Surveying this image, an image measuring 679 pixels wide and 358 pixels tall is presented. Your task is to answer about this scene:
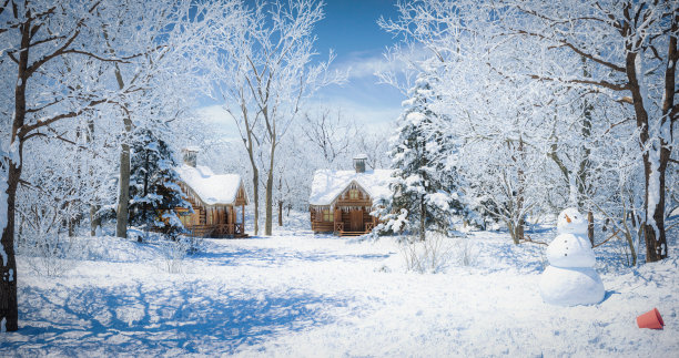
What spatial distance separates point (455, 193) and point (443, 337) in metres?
10.6

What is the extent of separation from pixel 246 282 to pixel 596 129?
26.7ft

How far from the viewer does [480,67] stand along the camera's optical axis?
20.8 feet

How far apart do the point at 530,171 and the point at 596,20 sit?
2.80 metres

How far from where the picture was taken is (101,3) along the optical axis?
510 cm

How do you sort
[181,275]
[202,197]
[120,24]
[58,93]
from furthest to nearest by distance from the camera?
[202,197] → [181,275] → [120,24] → [58,93]

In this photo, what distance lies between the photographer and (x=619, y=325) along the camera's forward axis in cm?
398

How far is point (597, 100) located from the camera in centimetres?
696

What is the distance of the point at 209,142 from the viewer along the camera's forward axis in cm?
2566

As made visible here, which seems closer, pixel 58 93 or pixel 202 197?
pixel 58 93

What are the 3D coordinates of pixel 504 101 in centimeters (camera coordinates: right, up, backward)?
(296, 139, -596)

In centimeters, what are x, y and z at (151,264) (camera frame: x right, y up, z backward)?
(-492, -224, -869)

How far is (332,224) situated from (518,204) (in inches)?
760

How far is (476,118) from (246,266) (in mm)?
7792

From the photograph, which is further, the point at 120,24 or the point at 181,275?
the point at 181,275

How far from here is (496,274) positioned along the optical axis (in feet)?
26.1

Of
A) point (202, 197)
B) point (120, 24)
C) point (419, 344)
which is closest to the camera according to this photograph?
point (419, 344)

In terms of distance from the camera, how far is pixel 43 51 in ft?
15.7

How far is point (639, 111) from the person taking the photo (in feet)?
17.3

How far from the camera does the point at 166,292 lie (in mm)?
6047

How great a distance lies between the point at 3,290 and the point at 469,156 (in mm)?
7610

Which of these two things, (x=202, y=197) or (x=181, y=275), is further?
(x=202, y=197)

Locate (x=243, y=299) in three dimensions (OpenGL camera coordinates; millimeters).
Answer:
(-1772, -2233, -6129)
